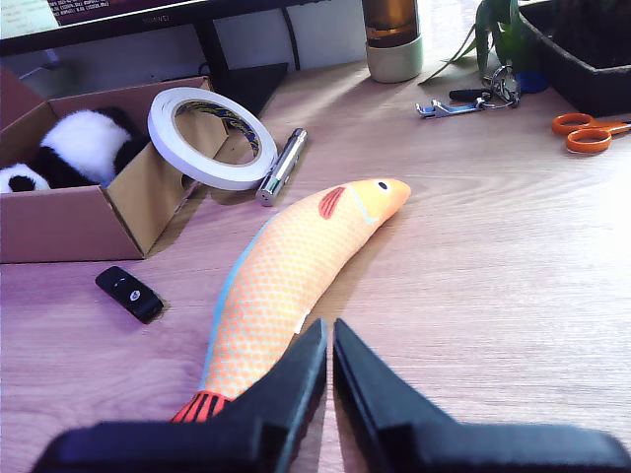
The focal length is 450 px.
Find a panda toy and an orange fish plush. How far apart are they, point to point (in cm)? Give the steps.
Panda toy: at (91, 145), depth ≈ 41.8 cm
Orange fish plush: at (299, 251), depth ≈ 25.6 cm
Offset across the image ≈ 22.1 cm
Depth offset = 41.8 - 25.6 = 16.2 cm
Total distance = sqrt(offset across the image^2 + depth offset^2) = sqrt(22.1^2 + 16.2^2) = 27.4 cm
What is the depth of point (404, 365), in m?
0.24
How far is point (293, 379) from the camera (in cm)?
9.4
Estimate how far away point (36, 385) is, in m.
0.28
